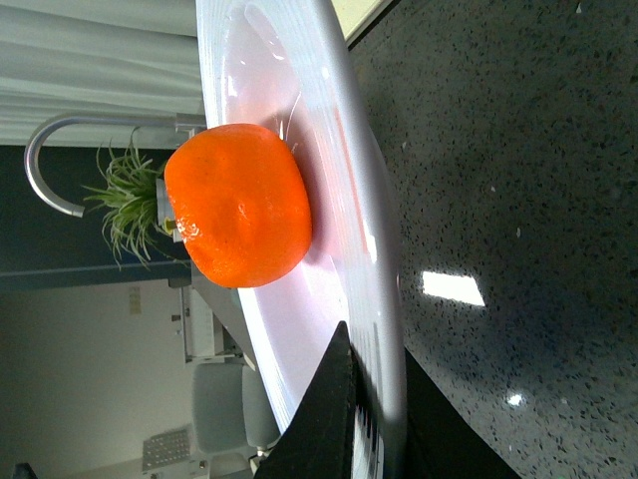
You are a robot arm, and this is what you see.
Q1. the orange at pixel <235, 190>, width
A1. 4.9 cm

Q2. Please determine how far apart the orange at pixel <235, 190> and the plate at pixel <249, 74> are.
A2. 6.5 cm

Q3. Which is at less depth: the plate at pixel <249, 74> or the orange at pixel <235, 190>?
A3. The orange

